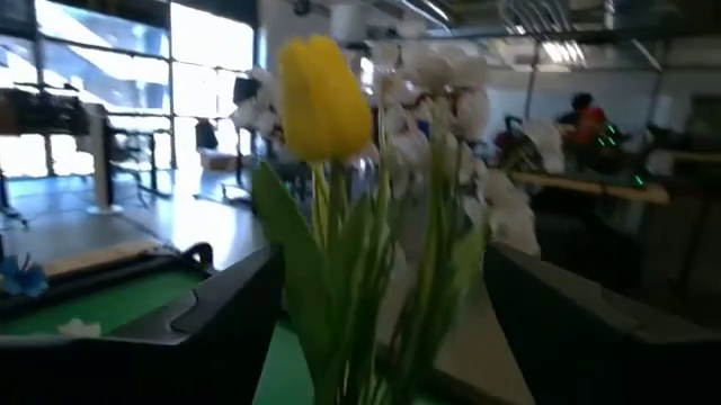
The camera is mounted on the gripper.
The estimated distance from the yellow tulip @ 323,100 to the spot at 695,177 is 3.31 meters.
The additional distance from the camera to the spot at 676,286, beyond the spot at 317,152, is 2.48 meters.
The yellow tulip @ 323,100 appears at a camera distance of 0.14 meters.
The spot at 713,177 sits 2.41 meters from the camera.
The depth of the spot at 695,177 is 2.48 meters.
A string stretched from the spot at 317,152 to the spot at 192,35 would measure 5.53 meters.
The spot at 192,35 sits 4.75 meters from the camera.
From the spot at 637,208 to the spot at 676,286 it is 0.66 meters.
